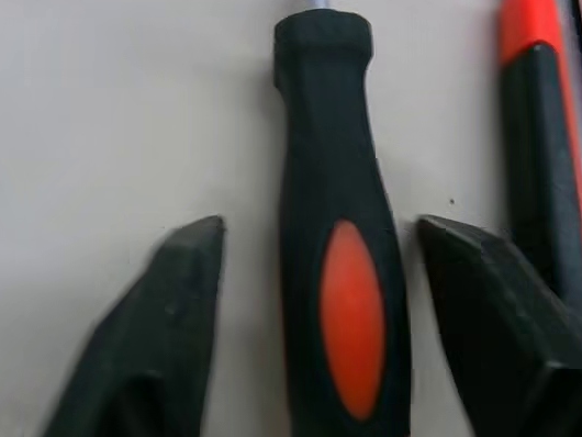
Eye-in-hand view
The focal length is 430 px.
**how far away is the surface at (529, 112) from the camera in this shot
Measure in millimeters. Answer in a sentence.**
I'd say 101 mm.

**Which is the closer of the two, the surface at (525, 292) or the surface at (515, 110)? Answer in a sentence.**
The surface at (525, 292) is nearer.

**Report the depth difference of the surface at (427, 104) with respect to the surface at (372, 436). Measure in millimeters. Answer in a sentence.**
Depth difference is 30 mm.

